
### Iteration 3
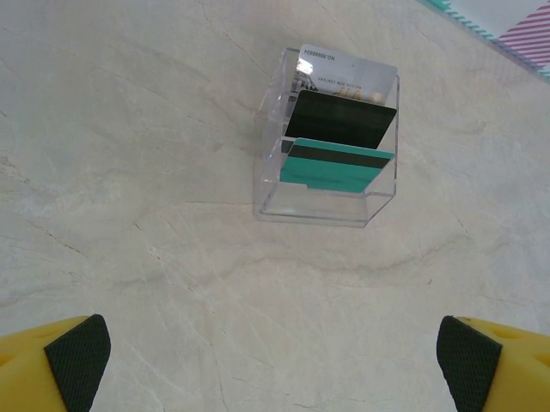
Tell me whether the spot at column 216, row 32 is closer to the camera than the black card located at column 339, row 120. No.

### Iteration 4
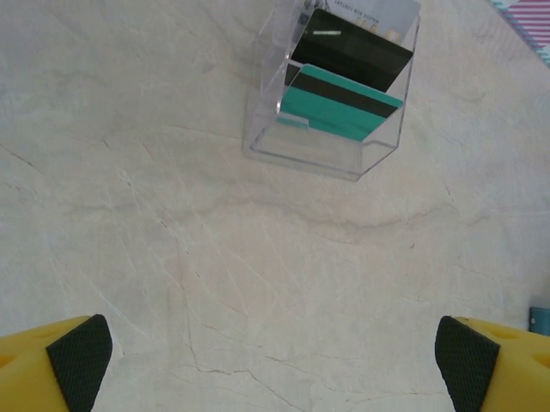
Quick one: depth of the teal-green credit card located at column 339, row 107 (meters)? Approximately 0.241 metres.
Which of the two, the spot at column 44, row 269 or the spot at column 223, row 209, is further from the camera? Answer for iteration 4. The spot at column 223, row 209 is the farther one.

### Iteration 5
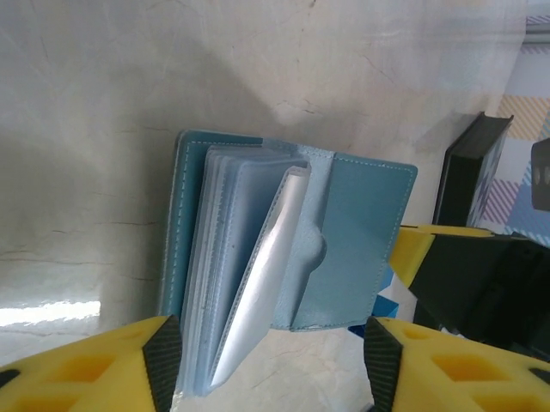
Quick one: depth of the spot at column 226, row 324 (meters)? Roughly 0.127 metres from the viewpoint.
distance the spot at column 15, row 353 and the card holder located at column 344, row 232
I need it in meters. Roughly 0.144 metres in a straight line.
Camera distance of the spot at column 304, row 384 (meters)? Close to 0.290 metres.
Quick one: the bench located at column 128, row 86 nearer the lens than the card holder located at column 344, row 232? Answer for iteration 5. Yes.
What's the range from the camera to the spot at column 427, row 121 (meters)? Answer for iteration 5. It's 0.335 metres away.
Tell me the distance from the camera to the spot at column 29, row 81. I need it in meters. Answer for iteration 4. Approximately 0.189 metres.
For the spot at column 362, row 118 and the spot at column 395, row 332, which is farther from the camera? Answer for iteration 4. the spot at column 395, row 332
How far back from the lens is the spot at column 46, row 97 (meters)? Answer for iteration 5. 0.089 metres from the camera.
